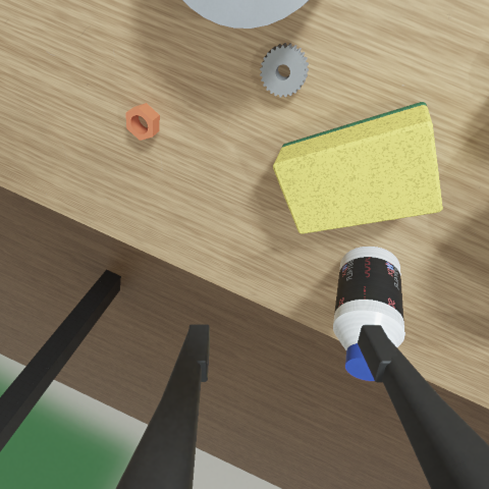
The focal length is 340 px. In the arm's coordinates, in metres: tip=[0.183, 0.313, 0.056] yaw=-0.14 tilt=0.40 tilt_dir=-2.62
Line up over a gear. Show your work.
Gear: pixel (291, 61)
Where the gripper would land: (321, 179)
Gap right in the picture ~ -0.036 m
Gap up in the picture ~ 0.069 m
Picture right, in the arm's axes = (cos(yaw), sin(yaw)) = (cos(-0.14), sin(-0.14)) = (0.990, -0.140)
Picture up, in the arm's axes = (-sin(yaw), cos(yaw)) = (0.140, 0.990)
Move = gap right * picture right + gap up * picture up = -0.036 * (0.990, -0.140) + 0.069 * (0.140, 0.990) = (-0.026, 0.073) m
Goal = tip + move = (0.183, 0.313) + (-0.026, 0.073) = (0.157, 0.386) m
Distance to move = sqrt((-0.026)**2 + 0.073**2) = 0.077 m
Lined up already (within 0.02 m)? 0.077 >= 0.02, so no
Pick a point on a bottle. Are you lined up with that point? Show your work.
Bottle: pixel (368, 302)
Where the gripper would land: (321, 179)
Gap right in the picture ~ 0.055 m
Gap up in the picture ~ -0.083 m
Picture right, in the arm's axes = (cos(yaw), sin(yaw)) = (cos(-0.14), sin(-0.14)) = (0.990, -0.140)
Picture up, in the arm's axes = (-sin(yaw), cos(yaw)) = (0.140, 0.990)
Move = gap right * picture right + gap up * picture up = 0.055 * (0.990, -0.140) + (-0.083) * (0.140, 0.990) = (0.043, -0.090) m
Goal = tip + move = (0.183, 0.313) + (0.043, -0.090) = (0.226, 0.223) m
Distance to move = sqrt(0.043**2 + (-0.090)**2) = 0.100 m
Lined up (within 0.02 m)? 0.100 >= 0.02, so no
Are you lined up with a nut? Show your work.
Nut: pixel (138, 125)
Where the gripper would land: (321, 179)
Gap right in the picture ~ -0.168 m
Gap up in the picture ~ 0.005 m
Picture right, in the arm's axes = (cos(yaw), sin(yaw)) = (cos(-0.14), sin(-0.14)) = (0.990, -0.140)
Picture up, in the arm's axes = (-sin(yaw), cos(yaw)) = (0.140, 0.990)
Move = gap right * picture right + gap up * picture up = -0.168 * (0.990, -0.140) + 0.005 * (0.140, 0.990) = (-0.166, 0.028) m
Goal = tip + move = (0.183, 0.313) + (-0.166, 0.028) = (0.017, 0.341) m
Distance to move = sqrt((-0.166)**2 + 0.028**2) = 0.168 m
Lined up (within 0.02 m)? 0.168 >= 0.02, so no
